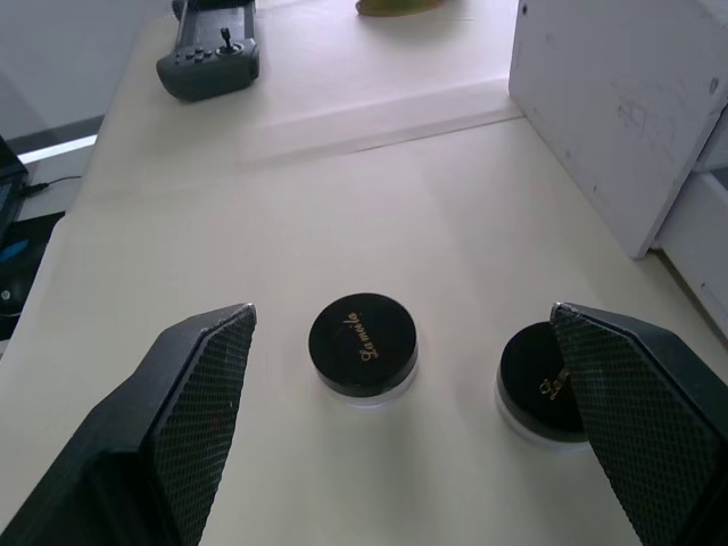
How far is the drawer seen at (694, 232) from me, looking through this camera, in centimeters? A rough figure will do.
21 centimeters

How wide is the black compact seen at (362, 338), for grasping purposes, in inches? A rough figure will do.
2 inches

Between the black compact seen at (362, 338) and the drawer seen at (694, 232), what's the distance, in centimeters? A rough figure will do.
17 centimeters

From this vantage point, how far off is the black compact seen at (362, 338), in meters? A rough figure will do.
0.20 meters

